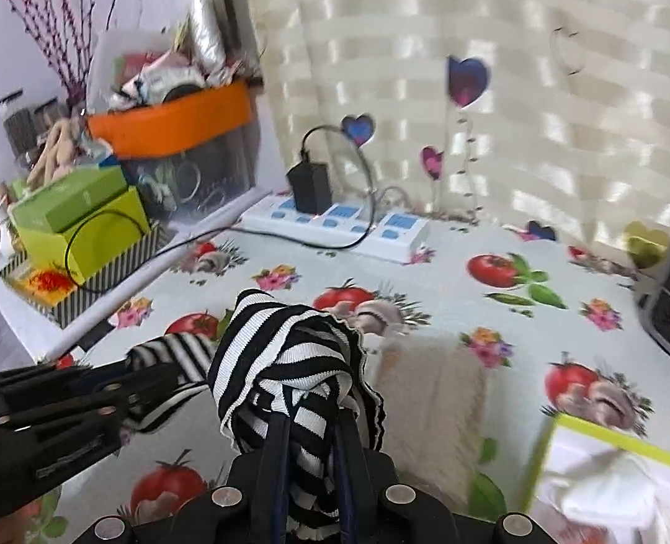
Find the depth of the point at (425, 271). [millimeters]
436 millimeters

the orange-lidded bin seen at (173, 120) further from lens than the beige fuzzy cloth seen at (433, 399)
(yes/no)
yes

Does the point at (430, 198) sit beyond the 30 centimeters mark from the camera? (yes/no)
yes

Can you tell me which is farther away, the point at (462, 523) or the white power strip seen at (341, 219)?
the white power strip seen at (341, 219)

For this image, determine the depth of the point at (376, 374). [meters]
0.254 meters

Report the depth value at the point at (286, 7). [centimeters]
44.9 centimeters

